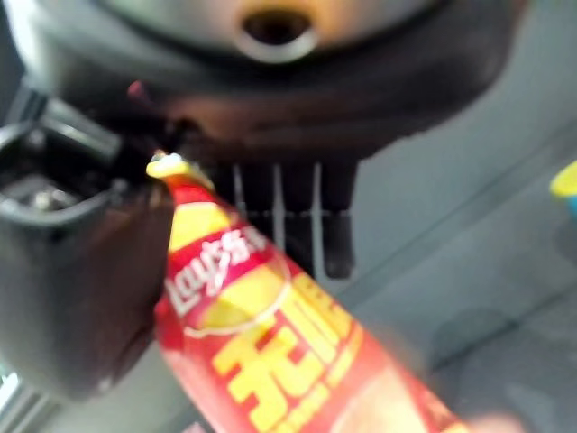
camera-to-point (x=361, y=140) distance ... 6.5 centimeters.
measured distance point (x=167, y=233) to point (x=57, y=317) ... 3.3 centimeters.
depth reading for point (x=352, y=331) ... 9.0 centimeters.
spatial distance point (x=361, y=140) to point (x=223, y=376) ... 7.7 centimeters.
